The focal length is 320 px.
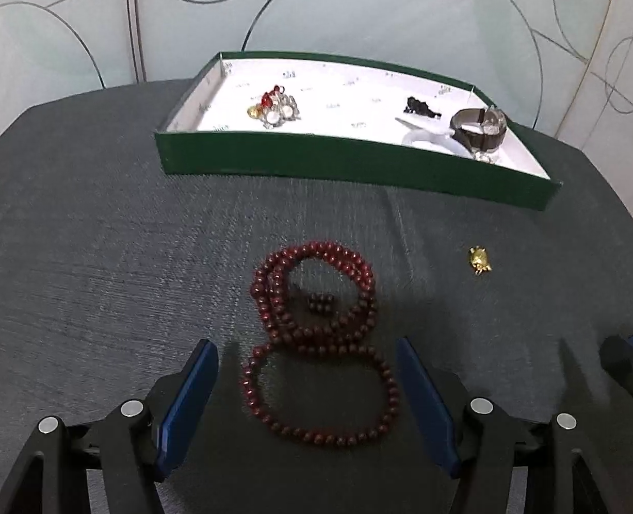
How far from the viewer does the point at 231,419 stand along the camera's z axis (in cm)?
12.4

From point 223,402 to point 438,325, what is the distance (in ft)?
0.390

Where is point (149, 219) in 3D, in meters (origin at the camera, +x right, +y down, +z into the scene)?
(-0.109, -0.025, 0.187)

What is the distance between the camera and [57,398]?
0.110 meters

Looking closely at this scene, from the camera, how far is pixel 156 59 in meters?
0.350

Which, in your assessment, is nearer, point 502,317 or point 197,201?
point 502,317

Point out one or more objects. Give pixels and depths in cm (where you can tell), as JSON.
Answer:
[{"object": "green tray", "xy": [345, 166], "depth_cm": 21.4}, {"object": "watch", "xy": [479, 130]}, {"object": "small gold charm", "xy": [479, 260], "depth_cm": 19.3}, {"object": "dark red bead necklace", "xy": [319, 347]}]

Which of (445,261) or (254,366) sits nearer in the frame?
(254,366)

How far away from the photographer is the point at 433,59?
37.0 cm

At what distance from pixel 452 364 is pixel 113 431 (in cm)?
15.5

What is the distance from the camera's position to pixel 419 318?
0.166 meters

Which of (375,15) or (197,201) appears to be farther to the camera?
(375,15)

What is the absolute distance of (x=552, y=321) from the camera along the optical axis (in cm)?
17.4

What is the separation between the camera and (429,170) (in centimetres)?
21.5

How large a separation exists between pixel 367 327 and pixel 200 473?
0.108 meters

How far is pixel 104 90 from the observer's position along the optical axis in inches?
12.32

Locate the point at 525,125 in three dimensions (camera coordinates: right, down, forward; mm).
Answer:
(375, -236, 440)

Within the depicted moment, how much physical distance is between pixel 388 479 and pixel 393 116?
0.320 metres
